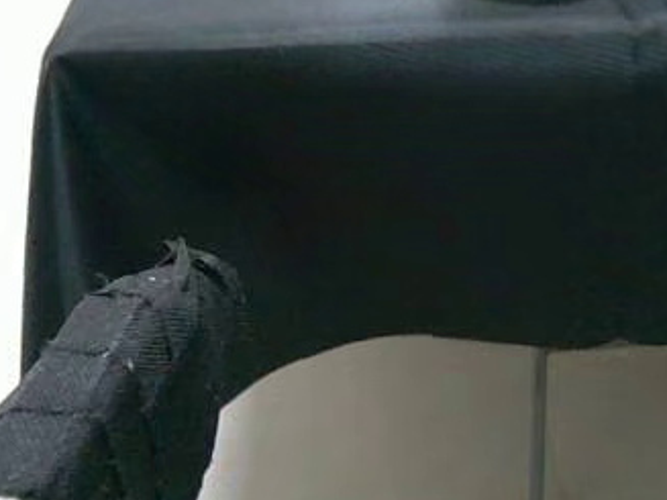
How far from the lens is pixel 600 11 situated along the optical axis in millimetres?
196

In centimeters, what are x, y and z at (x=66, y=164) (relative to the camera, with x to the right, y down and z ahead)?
(-6.5, -2.1, 21.1)

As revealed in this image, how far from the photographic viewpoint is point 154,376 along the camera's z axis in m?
0.08

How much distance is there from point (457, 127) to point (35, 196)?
4.15 inches

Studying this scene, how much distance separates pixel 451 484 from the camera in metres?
0.89

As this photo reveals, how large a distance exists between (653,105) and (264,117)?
95 millimetres

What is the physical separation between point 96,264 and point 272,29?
0.251 feet

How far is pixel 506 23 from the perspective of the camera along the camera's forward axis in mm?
197

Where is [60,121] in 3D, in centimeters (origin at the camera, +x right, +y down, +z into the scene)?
(-6.6, -3.2, 20.9)

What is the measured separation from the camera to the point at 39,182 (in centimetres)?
21.3

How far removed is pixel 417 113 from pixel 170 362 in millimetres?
128

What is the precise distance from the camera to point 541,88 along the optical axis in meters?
0.19

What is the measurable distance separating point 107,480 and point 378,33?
148 mm

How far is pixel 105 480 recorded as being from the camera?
7.2 cm

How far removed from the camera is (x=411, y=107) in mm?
197

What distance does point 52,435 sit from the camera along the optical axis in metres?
0.07

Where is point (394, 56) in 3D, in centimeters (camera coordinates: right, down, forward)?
(1.5, -4.7, 19.6)

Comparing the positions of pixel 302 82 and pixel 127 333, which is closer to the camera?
pixel 127 333

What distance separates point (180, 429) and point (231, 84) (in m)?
0.13

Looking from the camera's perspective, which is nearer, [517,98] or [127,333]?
[127,333]
